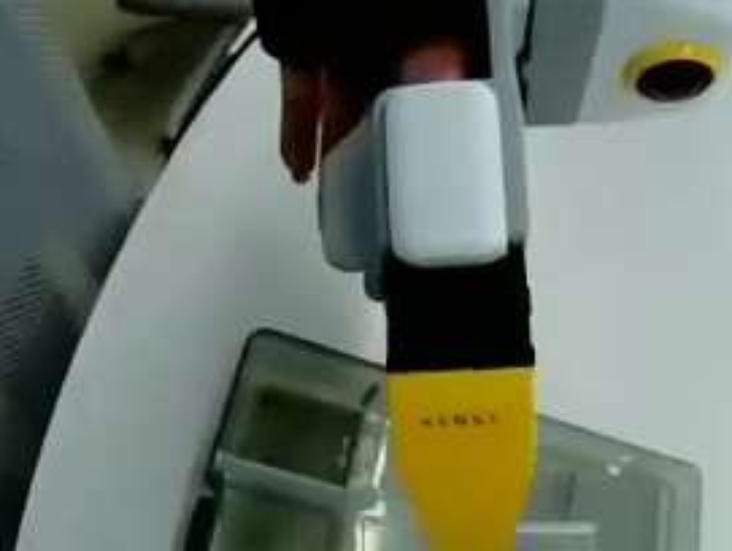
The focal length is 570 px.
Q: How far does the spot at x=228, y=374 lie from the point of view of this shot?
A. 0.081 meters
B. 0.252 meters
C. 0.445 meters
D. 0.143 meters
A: B
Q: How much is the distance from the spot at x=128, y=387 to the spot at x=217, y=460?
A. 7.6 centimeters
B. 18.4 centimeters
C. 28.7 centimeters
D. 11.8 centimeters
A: A
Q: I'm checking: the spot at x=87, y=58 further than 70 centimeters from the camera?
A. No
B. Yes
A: B
